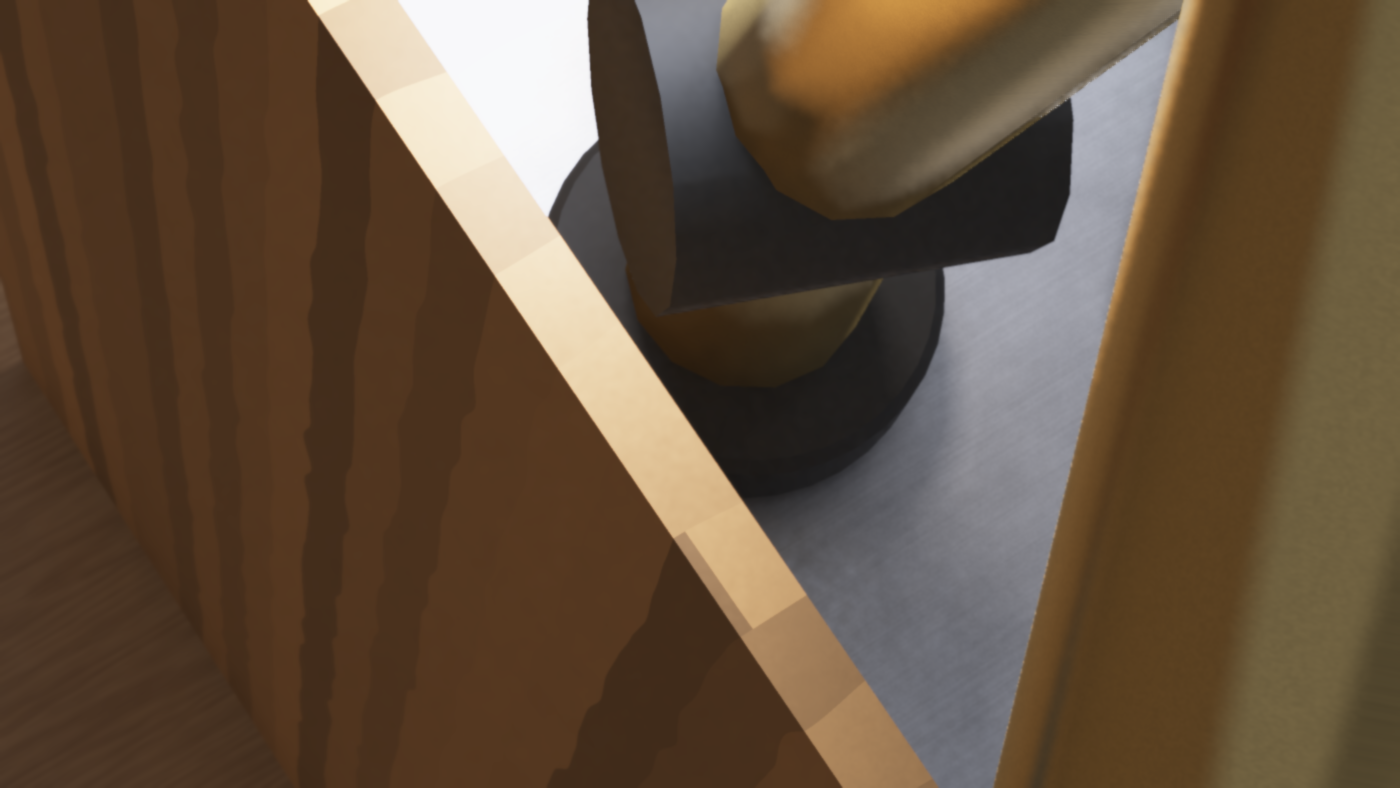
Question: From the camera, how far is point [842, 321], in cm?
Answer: 88.1cm.

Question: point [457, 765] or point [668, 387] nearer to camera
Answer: Point [668, 387].

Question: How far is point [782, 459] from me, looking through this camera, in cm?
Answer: 91.5cm.

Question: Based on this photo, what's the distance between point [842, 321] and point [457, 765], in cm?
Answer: 38.8cm.

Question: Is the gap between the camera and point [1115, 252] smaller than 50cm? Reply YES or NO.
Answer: NO.

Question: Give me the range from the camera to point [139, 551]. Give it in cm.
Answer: 184.3cm.

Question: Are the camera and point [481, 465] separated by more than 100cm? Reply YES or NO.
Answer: NO.

